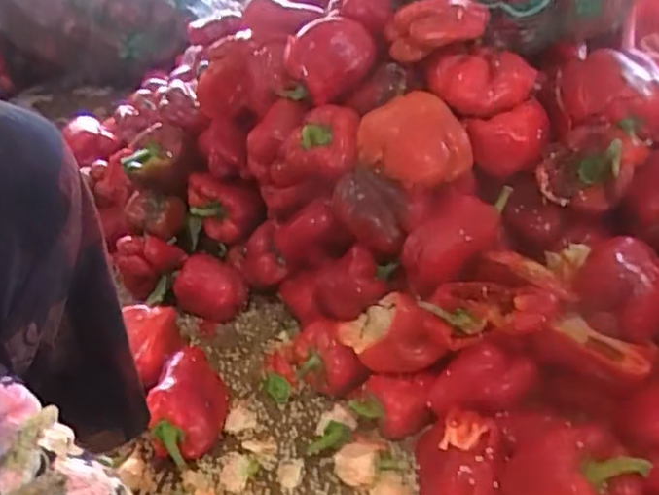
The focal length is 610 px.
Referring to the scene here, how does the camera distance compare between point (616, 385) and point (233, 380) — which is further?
point (233, 380)

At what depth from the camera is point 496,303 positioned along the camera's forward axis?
2.065 ft

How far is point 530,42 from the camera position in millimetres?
872

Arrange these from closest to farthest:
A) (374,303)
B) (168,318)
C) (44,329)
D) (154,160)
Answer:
(44,329), (374,303), (168,318), (154,160)

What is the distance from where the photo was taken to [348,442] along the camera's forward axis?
0.64 meters

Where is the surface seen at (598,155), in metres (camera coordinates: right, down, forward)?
(0.310, -0.106, 0.705)

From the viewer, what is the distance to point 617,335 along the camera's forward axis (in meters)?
0.59

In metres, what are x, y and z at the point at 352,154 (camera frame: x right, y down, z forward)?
(0.028, -0.110, 0.725)

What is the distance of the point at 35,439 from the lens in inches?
11.85

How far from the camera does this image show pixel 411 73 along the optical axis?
2.633 ft

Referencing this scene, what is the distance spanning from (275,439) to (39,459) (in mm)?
411

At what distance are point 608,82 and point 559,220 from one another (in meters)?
0.18

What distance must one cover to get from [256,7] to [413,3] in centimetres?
29.8

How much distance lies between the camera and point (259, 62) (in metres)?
0.82

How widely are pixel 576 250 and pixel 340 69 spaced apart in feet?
1.19

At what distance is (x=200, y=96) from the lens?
84.9cm

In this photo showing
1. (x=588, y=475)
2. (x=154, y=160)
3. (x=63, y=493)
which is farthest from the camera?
(x=154, y=160)

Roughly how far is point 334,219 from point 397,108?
5.90 inches

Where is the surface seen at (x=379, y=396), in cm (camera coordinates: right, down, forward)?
(5.2, 15.6, 64.4)

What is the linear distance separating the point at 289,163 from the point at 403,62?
0.637 feet

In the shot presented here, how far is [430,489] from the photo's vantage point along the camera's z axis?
1.968 ft

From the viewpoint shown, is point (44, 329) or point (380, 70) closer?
point (44, 329)

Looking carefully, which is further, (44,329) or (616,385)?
(616,385)
